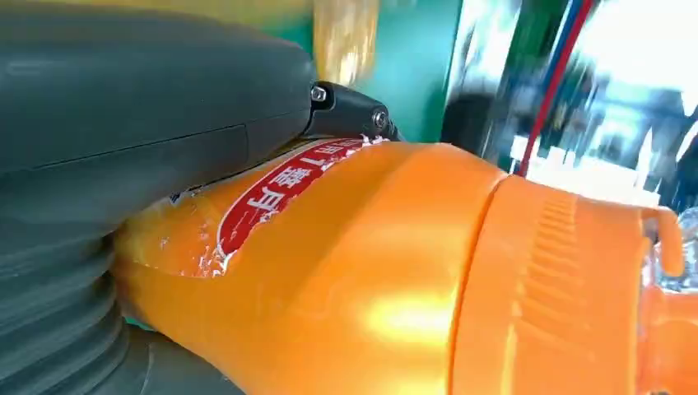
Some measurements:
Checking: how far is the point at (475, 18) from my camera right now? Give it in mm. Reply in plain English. Around 769mm.
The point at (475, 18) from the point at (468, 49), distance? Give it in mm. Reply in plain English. I get 66mm.
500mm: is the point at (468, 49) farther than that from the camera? Yep
